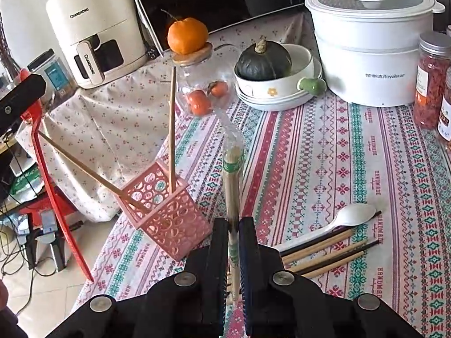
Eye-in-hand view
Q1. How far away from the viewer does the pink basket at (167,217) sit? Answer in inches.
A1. 11.6 inches

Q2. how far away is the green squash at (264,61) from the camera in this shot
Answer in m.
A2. 0.454 meters

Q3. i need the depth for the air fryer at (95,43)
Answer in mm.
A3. 577 millimeters

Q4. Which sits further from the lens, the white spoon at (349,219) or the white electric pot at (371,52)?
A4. the white electric pot

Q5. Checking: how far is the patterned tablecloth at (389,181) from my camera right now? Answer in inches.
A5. 12.7 inches

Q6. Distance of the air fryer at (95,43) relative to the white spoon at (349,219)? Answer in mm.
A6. 658 millimeters

